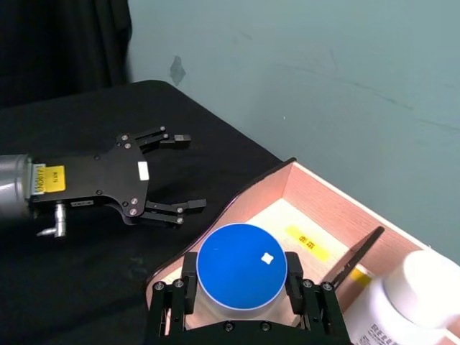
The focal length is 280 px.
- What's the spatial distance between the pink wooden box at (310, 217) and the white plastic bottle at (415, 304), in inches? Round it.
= 7
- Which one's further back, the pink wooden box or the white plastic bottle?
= pink wooden box
